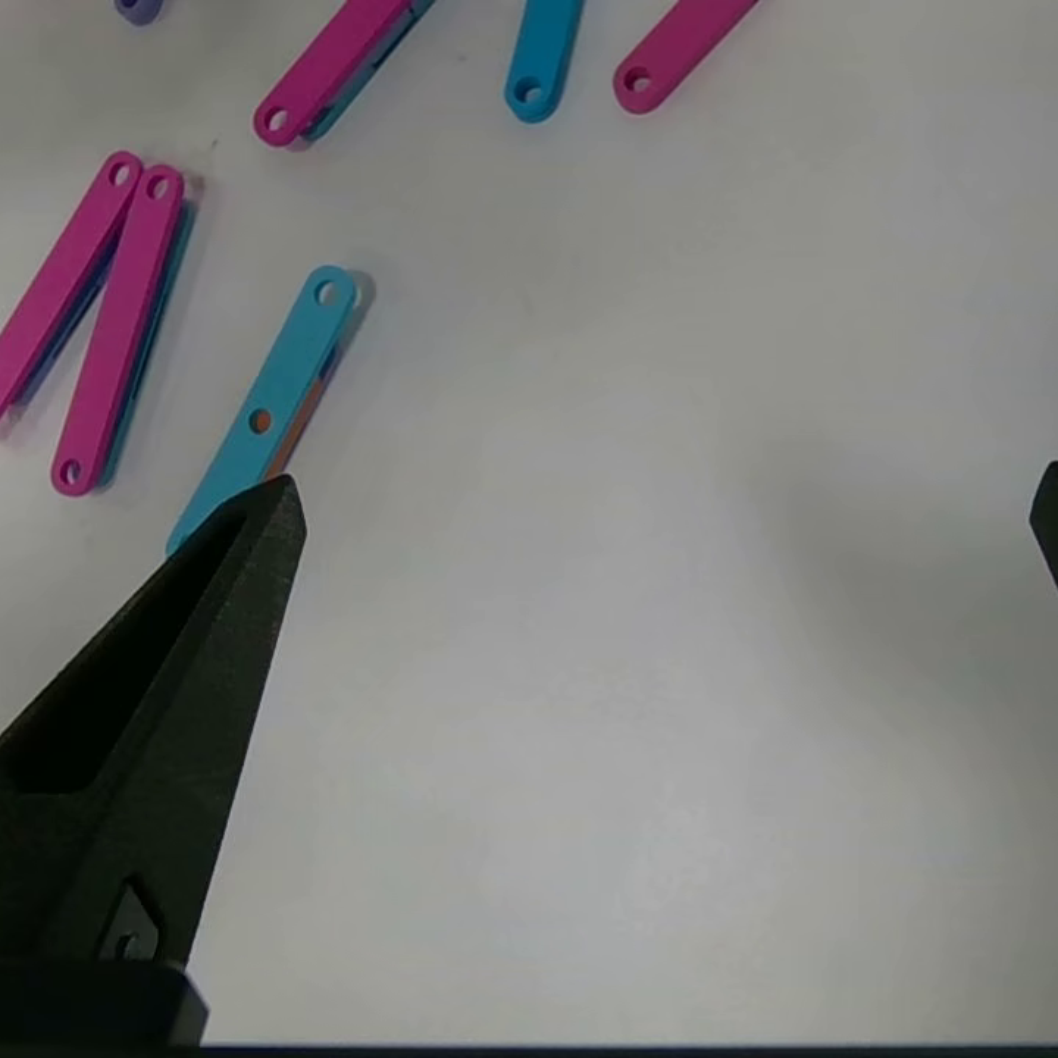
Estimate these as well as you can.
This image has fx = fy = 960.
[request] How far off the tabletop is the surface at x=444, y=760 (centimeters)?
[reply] 0.0
